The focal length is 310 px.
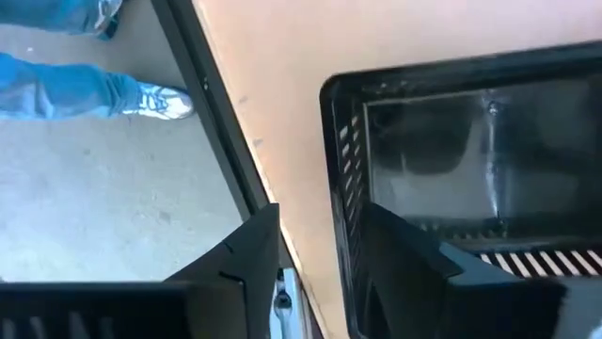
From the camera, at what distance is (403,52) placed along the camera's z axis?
0.469 feet

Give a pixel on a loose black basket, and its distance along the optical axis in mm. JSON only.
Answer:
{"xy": [442, 150], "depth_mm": 147}

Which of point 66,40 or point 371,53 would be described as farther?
point 66,40

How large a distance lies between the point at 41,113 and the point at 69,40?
14.98 inches

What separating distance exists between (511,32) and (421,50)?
38 millimetres

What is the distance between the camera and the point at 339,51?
0.484 ft

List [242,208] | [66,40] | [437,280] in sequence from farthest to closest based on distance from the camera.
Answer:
1. [66,40]
2. [242,208]
3. [437,280]

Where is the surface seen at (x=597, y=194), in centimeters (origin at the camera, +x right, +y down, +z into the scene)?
(14.0, 1.1, 14.2)

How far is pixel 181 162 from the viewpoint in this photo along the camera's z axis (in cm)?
86.8

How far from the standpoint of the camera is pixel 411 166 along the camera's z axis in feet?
0.497

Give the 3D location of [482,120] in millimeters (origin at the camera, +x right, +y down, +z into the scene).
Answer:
(84, -23, 139)

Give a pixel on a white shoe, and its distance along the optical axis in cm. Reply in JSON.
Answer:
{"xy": [171, 102], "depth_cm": 79.9}

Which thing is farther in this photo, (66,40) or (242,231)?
(66,40)

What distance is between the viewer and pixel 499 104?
13.7 centimetres

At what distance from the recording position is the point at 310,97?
0.513 feet

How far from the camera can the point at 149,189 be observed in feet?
2.995

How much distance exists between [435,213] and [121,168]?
958 mm

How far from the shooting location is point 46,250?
105.7 cm

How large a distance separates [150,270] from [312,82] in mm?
1065
